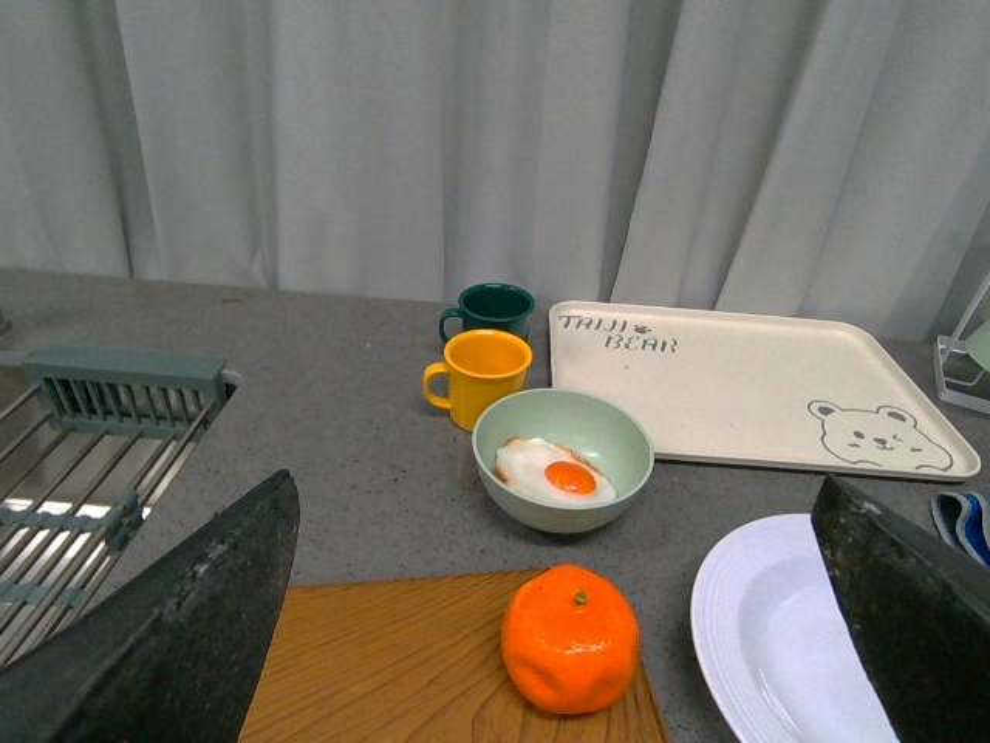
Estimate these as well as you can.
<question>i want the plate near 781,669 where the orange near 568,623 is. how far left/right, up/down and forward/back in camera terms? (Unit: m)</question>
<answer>0.138 left, 0.051 up, 0.055 back</answer>
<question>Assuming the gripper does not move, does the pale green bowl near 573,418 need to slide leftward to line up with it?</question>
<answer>yes</answer>
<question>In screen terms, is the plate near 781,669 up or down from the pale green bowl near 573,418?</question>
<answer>down</answer>
